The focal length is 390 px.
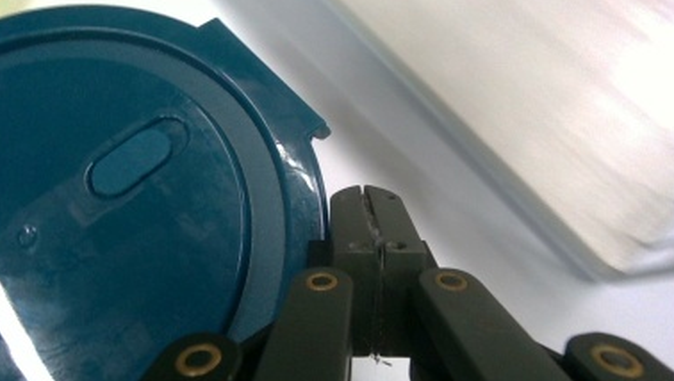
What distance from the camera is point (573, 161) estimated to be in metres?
0.164

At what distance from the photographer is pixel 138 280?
0.093 meters

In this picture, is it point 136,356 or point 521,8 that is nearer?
point 136,356

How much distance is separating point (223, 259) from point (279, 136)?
0.116 feet

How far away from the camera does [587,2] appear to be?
0.194 metres

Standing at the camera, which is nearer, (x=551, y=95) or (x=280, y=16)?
(x=551, y=95)

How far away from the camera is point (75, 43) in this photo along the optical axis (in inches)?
4.55

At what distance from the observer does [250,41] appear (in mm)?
199

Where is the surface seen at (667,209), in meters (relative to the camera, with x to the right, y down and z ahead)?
(0.134, 0.008, 0.158)

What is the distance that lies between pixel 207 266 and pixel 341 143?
0.102 metres

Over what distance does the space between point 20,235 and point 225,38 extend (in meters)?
0.078

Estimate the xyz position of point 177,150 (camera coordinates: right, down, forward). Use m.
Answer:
(-0.043, -0.011, 0.104)

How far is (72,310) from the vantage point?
91 millimetres

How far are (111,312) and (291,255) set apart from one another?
0.148ft

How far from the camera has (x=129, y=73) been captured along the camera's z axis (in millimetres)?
112

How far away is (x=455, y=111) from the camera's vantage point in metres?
0.172

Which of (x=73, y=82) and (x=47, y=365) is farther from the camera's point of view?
(x=73, y=82)

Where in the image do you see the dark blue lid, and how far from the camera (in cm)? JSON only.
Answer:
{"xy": [120, 205], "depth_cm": 9.9}
